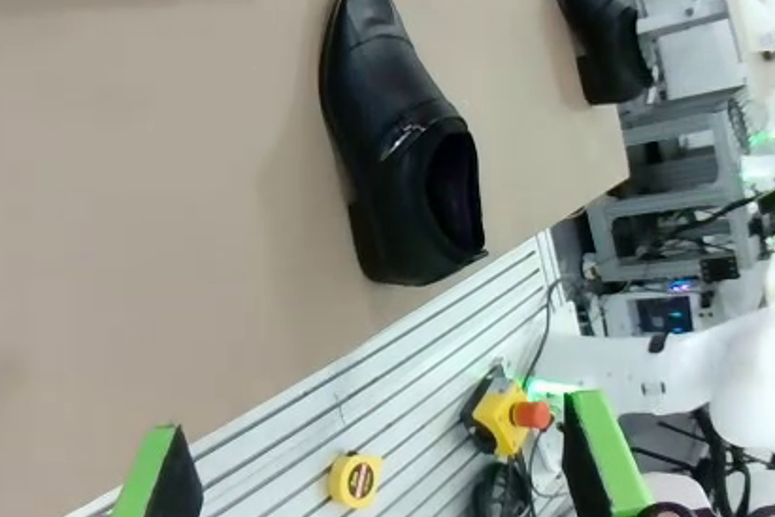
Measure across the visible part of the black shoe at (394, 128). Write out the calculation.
Real size ≈ 10.4 cm
Edge pixels: (334, 143), (457, 113)
Apparent size = √((457 − 334)² + (143 − 113)²) = 127 px
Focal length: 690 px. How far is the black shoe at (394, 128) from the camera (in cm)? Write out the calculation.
Depth = focal length × real size / apparent size = 690 × 10.4 / 127 = 56.5 cm
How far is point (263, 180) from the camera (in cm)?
50.8
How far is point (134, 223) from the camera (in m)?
0.428
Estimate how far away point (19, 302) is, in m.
0.365
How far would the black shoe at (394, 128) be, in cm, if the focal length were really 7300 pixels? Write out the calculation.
Depth = focal length × real size / apparent size = 7300 × 10.4 / 127 = 597.8 cm
